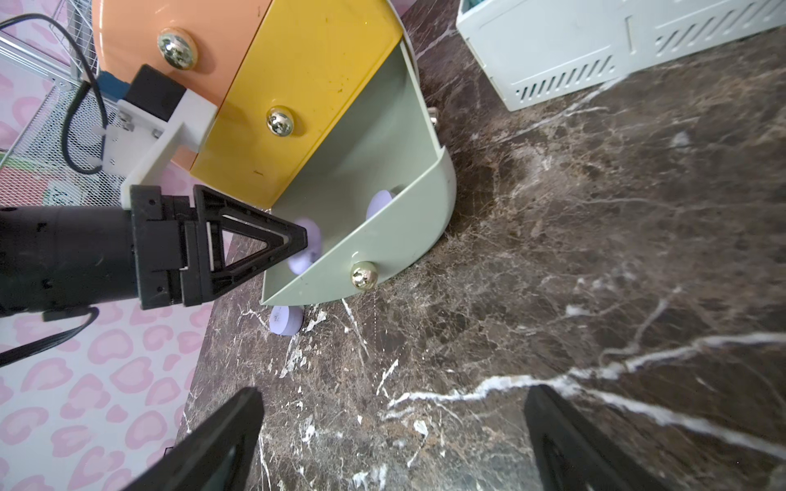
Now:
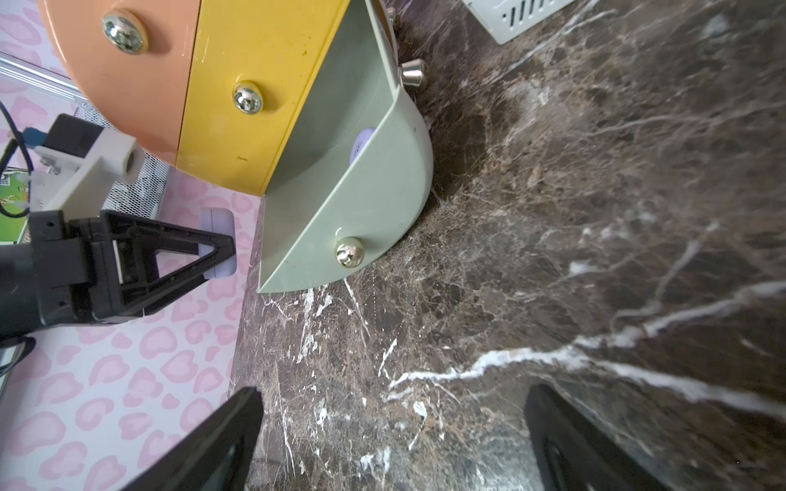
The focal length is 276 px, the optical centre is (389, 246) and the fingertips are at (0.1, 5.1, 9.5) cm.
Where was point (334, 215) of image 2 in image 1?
[360, 241]
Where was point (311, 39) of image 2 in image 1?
[348, 80]
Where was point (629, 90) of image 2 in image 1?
[616, 173]
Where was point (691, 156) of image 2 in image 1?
[662, 233]
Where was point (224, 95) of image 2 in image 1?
[258, 116]
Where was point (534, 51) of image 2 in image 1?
[539, 123]
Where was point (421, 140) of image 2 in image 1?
[450, 190]
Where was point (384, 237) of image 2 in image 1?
[396, 264]
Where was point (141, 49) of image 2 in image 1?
[190, 65]
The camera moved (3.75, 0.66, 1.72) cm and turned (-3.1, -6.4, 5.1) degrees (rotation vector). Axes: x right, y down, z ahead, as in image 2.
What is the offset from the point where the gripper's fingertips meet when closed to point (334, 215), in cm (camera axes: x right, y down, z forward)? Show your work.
In image 1: (360, 241)
Lens distortion: small
With the camera's turn undone = (360, 241) rotated by (3.1, 6.4, -5.1) degrees = (390, 227)
Parallax in x = 390 - 334 = 56 px
Pixels from centre = 390 - 389 = 1 px
Depth = (focal length · move right - pixels from centre · move ahead) / parallax = (276 · 3.75 - 1 · 1.72) / 56 = (1035 - 1.72) / 56 = 1033.28 / 56 = 18.5 cm
Right of the camera = (x - centre x) · depth / focal length = (334 - 389) · 18.5 / 276 = -3.7 cm
Down from the camera = (y - centre y) · depth / focal length = (215 - 246) · 18.5 / 276 = -2.1 cm
Offset = (right, down, depth) - fingertips = (-3.7, -2.1, 18.5) - (0.1, 5.1, 9.5) = (-3.8, -7.2, 9.0) cm
Between the fingers? no
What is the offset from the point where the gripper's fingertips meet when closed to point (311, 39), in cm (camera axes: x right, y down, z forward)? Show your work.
In image 1: (348, 80)
Lens distortion: small
With the camera's turn undone = (348, 80) rotated by (3.1, 6.4, -5.1) degrees = (363, 64)
Parallax in x = 363 - 311 = 52 px
Pixels from centre = 363 - 389 = -26 px
Depth = (focal length · move right - pixels from centre · move ahead) / parallax = (276 · 3.75 - (-26) · 1.72) / 52 = (1035 - (-44.72)) / 52 = 1079.72 / 52 = 20.8 cm
Right of the camera ≈ -5.9 cm
Down from the camera ≈ -14.6 cm
Offset = (right, down, depth) - fingertips = (-5.9, -14.6, 20.8) - (0.1, 5.1, 9.5) = (-6.0, -19.7, 11.3) cm
Between the fingers? no
